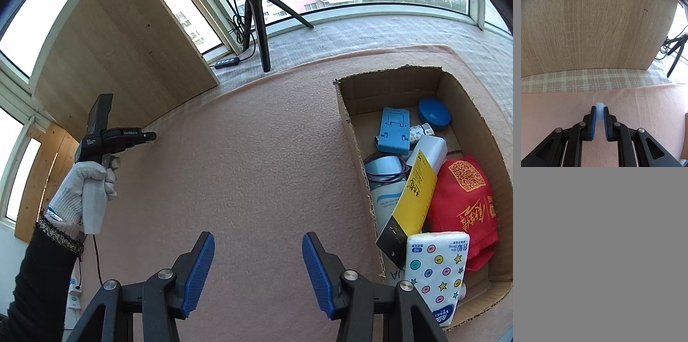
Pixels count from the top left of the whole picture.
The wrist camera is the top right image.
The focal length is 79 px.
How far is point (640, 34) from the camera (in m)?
0.10
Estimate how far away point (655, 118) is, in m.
0.14
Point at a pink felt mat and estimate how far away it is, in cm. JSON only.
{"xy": [535, 115], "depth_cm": 11.2}
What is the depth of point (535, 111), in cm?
11.5
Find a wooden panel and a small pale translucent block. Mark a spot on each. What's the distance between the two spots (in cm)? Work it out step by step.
Wooden panel: at (580, 38), depth: about 10.2 cm
Small pale translucent block: at (599, 113), depth: about 11.0 cm
Gap in the image plane: about 11.6 cm
Depth gap = 11.0 - 10.2 = 0.8 cm
Distance = sqrt(gap in the image plane^2 + depth gap^2) = sqrt(11.6^2 + 0.8^2) = 11.6 cm
